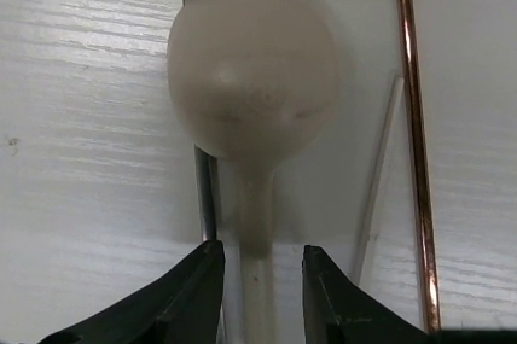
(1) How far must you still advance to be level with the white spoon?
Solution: 2.3 centimeters
